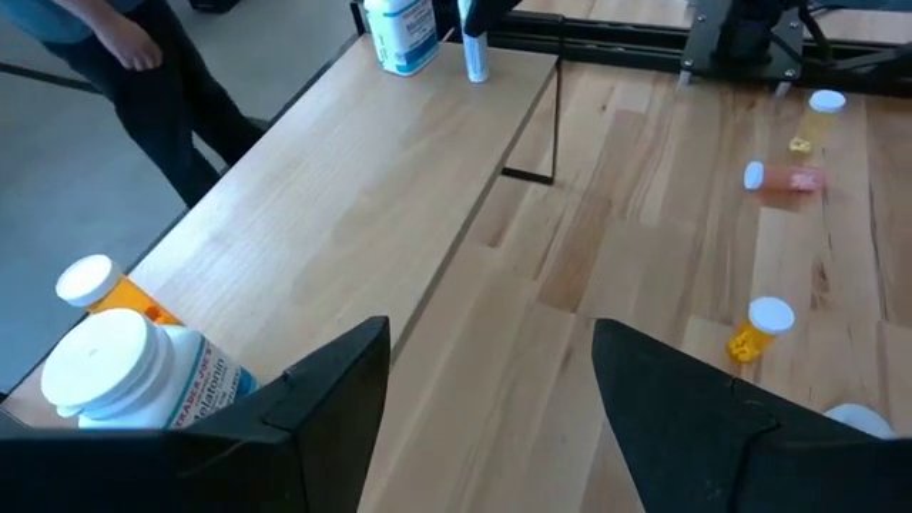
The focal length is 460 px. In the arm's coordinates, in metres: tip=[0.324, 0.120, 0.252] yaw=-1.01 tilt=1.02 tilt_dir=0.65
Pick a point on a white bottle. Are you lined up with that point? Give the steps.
White bottle: pixel (114, 378)
Spot straight below the gripper: below the picture
Error right in the picture ≈ -0.140 m
Error up in the picture ≈ 0.015 m
Picture right, in the arm's axes = (cos(yaw), sin(yaw)) = (cos(-1.01), sin(-1.01)) = (0.532, -0.847)
Picture up, in the arm's axes = (-sin(yaw), cos(yaw)) = (0.847, 0.532)
Move = error right · picture right + error up · picture up = -0.140 · (0.532, -0.847) + 0.015 · (0.847, 0.532) = (-0.062, 0.127) m
Target = tip + move = (0.324, 0.120) + (-0.062, 0.127) = (0.262, 0.247) m
Distance to move = √((-0.062)² + 0.127²) = 0.141 m
Lined up (within 0.02 m)? 0.141 ≥ 0.02, so no
